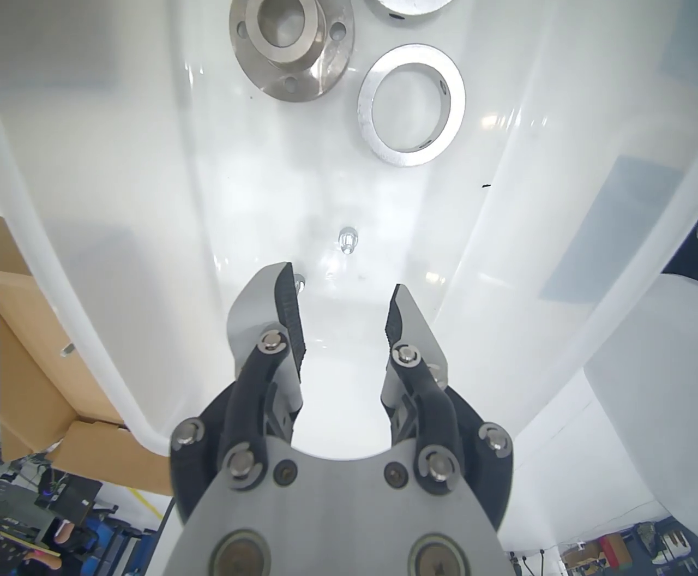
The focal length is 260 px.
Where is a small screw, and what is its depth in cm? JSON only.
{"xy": [347, 241], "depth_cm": 17.4}
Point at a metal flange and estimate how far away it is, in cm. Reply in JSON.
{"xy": [291, 47], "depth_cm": 10.2}
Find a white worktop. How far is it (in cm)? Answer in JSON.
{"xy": [163, 191], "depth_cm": 16.2}
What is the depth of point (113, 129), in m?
0.142
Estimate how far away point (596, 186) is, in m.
0.142
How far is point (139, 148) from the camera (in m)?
0.148
